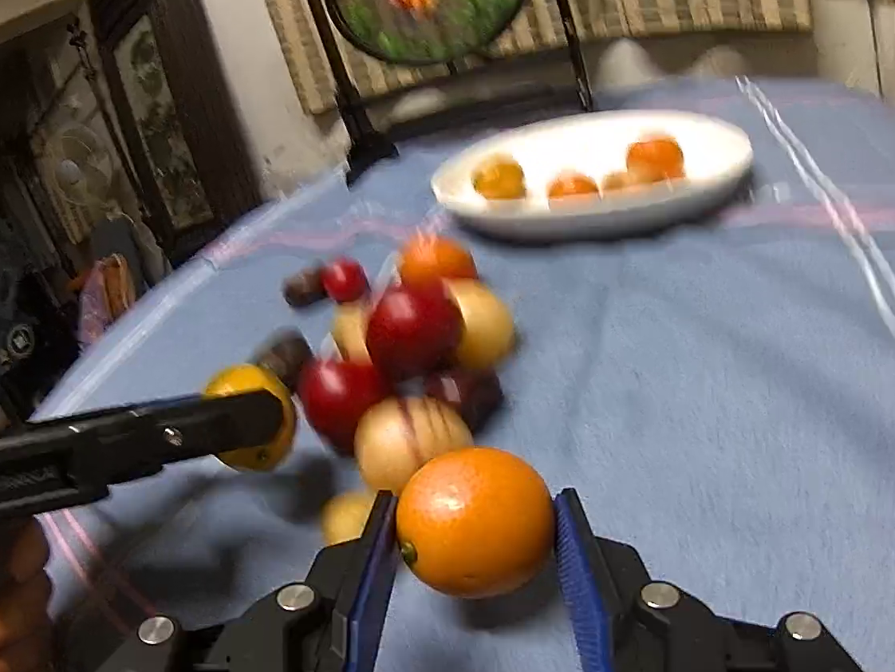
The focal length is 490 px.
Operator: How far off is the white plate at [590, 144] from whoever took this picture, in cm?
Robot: I'd estimate 43.7 cm.
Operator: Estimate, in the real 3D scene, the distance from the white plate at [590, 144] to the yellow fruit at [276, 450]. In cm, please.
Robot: The distance is about 41.8 cm.
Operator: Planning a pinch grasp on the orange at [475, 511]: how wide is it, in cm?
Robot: Something like 3.6 cm.
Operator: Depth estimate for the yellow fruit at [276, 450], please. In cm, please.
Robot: The camera is 16.1 cm from the yellow fruit at [276, 450].
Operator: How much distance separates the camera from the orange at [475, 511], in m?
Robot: Roughly 0.105 m from the viewpoint.
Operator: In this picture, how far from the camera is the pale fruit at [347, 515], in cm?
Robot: Its depth is about 15.5 cm.
